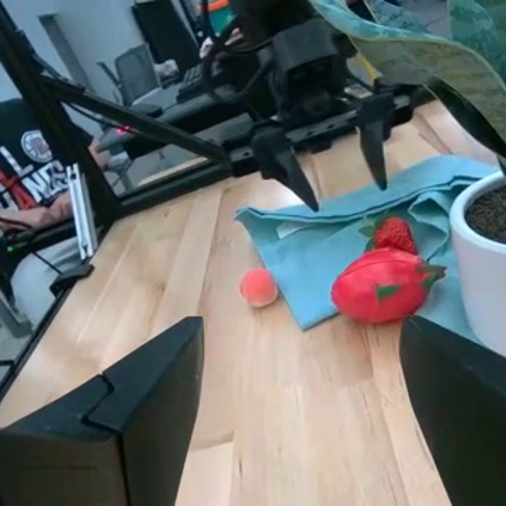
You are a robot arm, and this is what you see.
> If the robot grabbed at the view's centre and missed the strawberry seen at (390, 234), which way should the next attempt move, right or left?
right
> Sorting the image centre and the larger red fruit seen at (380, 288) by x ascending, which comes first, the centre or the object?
the centre
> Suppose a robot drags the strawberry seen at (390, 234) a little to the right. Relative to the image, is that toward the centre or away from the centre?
away from the centre
